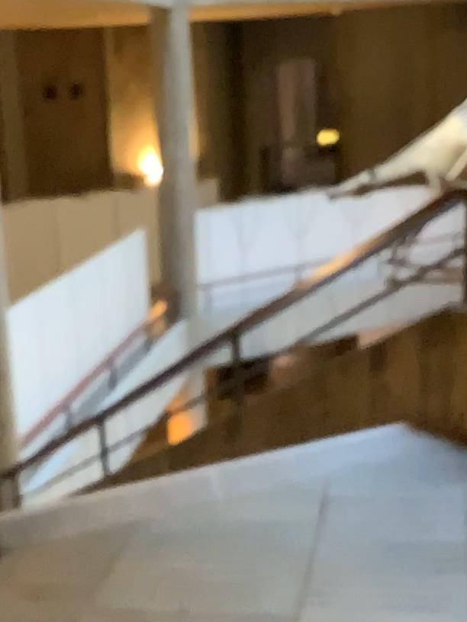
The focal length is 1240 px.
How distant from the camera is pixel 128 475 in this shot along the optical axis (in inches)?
185

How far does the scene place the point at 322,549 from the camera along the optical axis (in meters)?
3.87

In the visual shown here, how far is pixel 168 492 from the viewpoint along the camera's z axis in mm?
4488

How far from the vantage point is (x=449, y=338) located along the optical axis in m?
4.95

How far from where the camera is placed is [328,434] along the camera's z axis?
5.01 m
